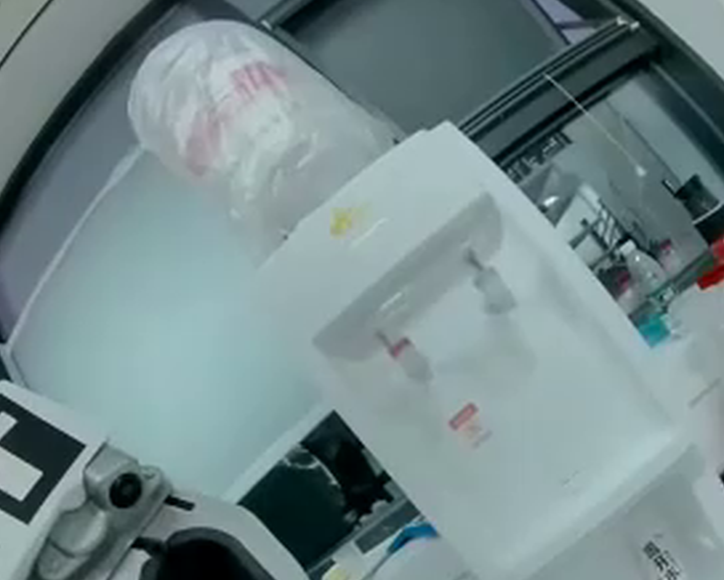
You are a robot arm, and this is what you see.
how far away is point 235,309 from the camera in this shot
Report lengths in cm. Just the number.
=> 127.8
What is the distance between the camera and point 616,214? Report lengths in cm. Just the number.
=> 134.0
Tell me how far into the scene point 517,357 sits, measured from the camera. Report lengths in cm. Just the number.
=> 40.8
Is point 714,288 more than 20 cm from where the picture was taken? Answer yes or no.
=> yes
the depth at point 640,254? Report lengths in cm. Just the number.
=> 75.8
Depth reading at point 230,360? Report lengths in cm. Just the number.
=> 125.6
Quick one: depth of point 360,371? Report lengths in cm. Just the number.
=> 43.6
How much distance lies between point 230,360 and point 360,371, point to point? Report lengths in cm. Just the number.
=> 92.8
